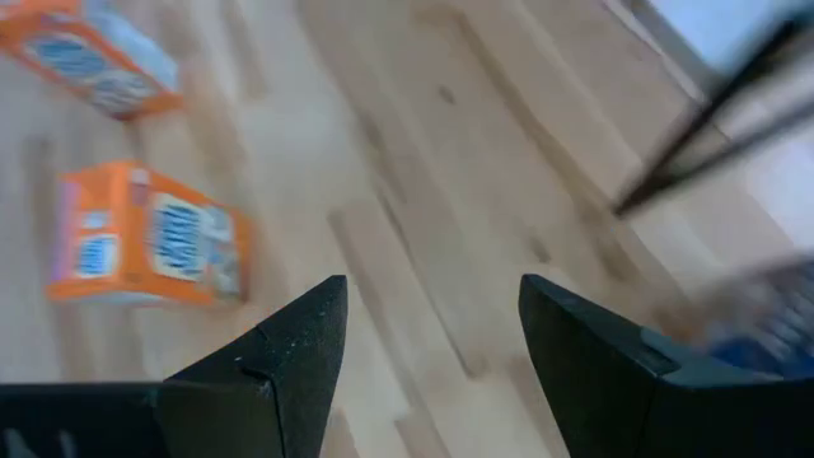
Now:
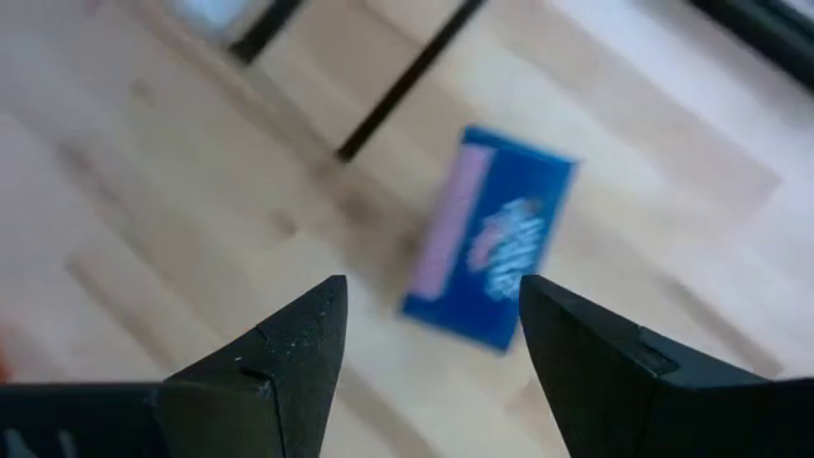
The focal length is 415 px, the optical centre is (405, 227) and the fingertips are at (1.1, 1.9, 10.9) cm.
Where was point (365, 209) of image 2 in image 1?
[626, 267]
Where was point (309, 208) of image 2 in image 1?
[568, 244]
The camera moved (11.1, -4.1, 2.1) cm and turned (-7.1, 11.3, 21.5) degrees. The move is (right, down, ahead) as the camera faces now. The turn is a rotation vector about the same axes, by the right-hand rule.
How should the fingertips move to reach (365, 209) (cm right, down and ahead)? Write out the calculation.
Same point in image 1: (626, 267)
Lens distortion: small
Without the rotation = (626, 267) rotated by (7.1, -11.3, -21.5) degrees = (523, 152)
Parallax in x = 523 − 365 = 158 px
Pixels from centre = 523 − 405 = 118 px
Depth = (focal length × move right − pixels from centre × move ahead) / parallax = (415 × 11.1 − 118 × 2.1) / 158 = (4606.5 − 247.8) / 158 = 4358.7 / 158 = 27.6 cm
Right of the camera = (x − centre x) × depth / focal length = (365 − 405) × 27.6 / 415 = -2.7 cm
Down from the camera = (y − centre y) × depth / focal length = (209 − 227) × 27.6 / 415 = -1.2 cm
Offset = (right, down, depth) − fingertips = (-2.7, -1.2, 27.6) − (1.1, 1.9, 10.9) = (-3.8, -3.1, 16.7) cm
Between the fingers? no
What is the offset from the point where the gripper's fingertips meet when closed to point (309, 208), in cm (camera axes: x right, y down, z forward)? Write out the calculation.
Same point in image 1: (568, 244)
Lens distortion: small
Without the rotation = (568, 244) rotated by (7.1, -11.3, -21.5) degrees = (468, 150)
Parallax in x = 468 − 309 = 159 px
Pixels from centre = 468 − 405 = 63 px
Depth = (focal length × move right − pixels from centre × move ahead) / parallax = (415 × 11.1 − 63 × 2.1) / 159 = (4606.5 − 132.3) / 159 = 4474.2 / 159 = 28.1 cm
Right of the camera = (x − centre x) × depth / focal length = (309 − 405) × 28.1 / 415 = -6.5 cm
Down from the camera = (y − centre y) × depth / focal length = (208 − 227) × 28.1 / 415 = -1.3 cm
Offset = (right, down, depth) − fingertips = (-6.5, -1.3, 28.1) − (1.1, 1.9, 10.9) = (-7.6, -3.2, 17.2) cm
Between the fingers? no
